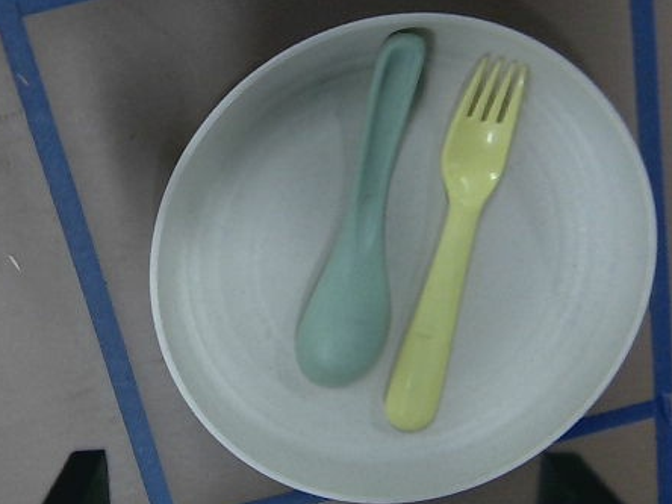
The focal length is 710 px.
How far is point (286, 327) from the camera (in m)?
0.308
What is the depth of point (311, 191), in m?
0.288
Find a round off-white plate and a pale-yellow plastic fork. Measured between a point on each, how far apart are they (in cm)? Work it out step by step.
Round off-white plate: pixel (247, 256), depth ≈ 29.6 cm
Pale-yellow plastic fork: pixel (448, 271), depth ≈ 29.0 cm
Gap in the image plane ≈ 8.3 cm
Depth gap = 29.6 - 29.0 = 0.6 cm
Straight-line distance = sqrt(gap in the image plane^2 + depth gap^2) = sqrt(8.3^2 + 0.6^2) = 8.3 cm
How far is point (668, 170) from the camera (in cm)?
30.1
